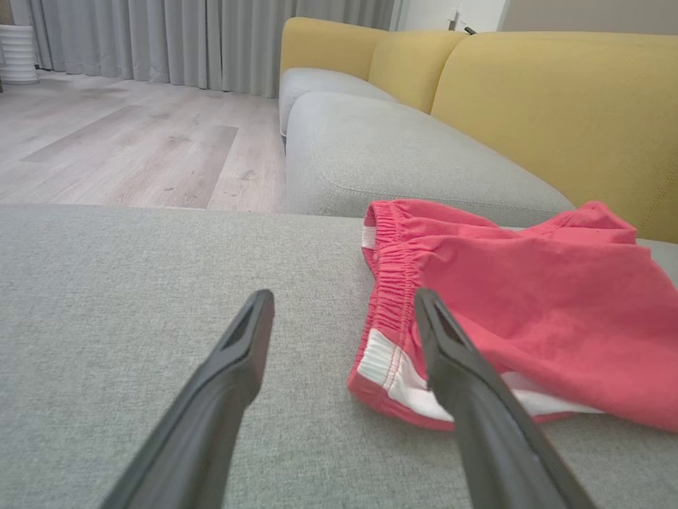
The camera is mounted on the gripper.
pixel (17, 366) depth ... 0.17 meters
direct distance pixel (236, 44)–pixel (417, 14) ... 1.56 meters
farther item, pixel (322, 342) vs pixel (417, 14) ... pixel (417, 14)
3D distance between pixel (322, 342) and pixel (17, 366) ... 0.15 meters
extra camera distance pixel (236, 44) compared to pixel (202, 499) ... 3.09 meters
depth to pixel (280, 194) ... 1.38 meters
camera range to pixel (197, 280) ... 0.24 meters
